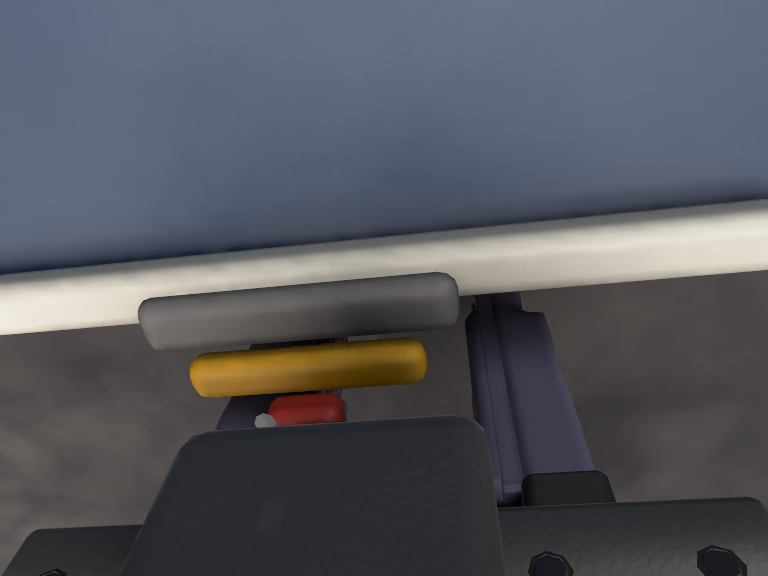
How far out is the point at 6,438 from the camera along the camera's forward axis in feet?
0.702

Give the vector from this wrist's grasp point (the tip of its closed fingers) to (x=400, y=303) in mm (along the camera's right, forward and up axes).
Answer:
(-4, -72, 2)

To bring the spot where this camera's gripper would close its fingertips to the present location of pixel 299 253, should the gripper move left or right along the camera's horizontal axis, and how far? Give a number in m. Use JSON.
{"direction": "left", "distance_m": 0.019}

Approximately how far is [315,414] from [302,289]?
0.020 meters

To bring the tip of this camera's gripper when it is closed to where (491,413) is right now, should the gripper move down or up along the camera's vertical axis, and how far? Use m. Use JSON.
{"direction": "down", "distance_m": 0.017}

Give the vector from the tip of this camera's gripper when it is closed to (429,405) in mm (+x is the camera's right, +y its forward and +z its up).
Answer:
(9, 35, -35)

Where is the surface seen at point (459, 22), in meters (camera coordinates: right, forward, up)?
(0.010, 0.075, 0.035)

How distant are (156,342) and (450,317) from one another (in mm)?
48

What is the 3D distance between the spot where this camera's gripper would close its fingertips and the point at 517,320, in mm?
45

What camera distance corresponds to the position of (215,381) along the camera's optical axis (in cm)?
9.3

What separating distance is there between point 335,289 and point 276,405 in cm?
2.1

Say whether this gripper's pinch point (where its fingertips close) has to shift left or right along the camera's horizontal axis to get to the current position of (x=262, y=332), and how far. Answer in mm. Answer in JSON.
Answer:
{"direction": "left", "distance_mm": 25}

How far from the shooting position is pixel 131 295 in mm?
91

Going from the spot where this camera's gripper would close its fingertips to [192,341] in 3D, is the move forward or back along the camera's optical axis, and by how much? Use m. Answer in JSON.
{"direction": "back", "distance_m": 0.066}

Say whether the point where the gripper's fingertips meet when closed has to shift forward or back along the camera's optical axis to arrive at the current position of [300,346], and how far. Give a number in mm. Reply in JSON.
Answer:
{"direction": "back", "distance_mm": 65}

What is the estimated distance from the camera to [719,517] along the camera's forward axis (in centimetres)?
6.5

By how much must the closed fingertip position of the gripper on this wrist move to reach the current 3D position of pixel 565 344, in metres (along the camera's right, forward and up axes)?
(0.050, 0.019, -0.013)

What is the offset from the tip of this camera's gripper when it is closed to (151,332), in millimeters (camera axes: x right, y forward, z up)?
(-44, -67, -3)

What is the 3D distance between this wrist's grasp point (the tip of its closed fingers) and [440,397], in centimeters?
4.8

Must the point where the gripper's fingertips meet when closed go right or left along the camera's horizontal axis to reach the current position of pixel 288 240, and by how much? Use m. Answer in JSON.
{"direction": "left", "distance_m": 0.022}
